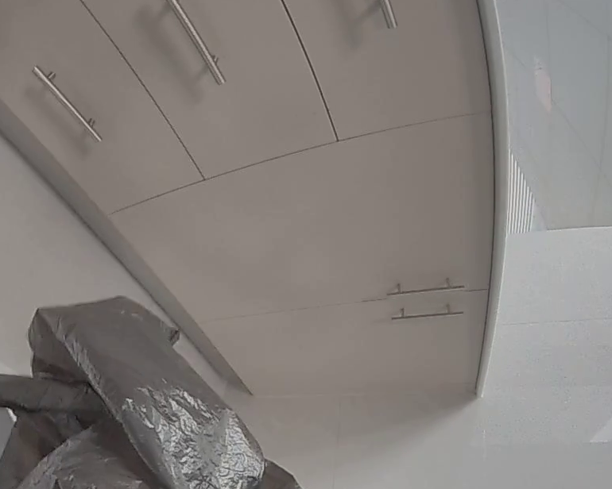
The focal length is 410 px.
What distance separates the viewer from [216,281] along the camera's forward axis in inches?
34.88

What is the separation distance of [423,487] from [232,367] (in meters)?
0.61

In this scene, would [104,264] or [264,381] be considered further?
[264,381]

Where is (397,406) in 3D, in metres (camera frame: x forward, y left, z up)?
(1.136, -0.276, -0.427)

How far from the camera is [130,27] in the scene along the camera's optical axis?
1.721 ft

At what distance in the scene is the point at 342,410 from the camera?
116.8cm

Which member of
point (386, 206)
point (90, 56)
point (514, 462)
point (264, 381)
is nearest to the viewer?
point (90, 56)

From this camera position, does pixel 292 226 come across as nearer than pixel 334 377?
Yes

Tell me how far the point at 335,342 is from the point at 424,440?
0.37m

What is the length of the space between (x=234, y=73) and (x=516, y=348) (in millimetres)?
1042

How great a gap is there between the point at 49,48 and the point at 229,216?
0.40 metres

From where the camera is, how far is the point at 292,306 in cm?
93.5

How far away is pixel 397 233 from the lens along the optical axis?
775 mm

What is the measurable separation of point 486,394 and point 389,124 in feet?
2.67

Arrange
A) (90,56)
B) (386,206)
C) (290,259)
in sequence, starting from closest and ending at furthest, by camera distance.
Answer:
(90,56) < (386,206) < (290,259)

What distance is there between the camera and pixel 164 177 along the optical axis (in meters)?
0.70

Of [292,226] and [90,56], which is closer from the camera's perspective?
[90,56]

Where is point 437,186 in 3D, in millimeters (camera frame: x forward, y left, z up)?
(701, -207, 96)

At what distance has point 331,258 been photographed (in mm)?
825

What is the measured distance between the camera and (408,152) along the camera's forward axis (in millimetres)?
663

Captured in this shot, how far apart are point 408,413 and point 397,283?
461 mm

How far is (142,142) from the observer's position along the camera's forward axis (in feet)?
2.14

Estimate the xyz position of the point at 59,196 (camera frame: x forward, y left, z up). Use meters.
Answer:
(0.784, 0.497, 0.131)
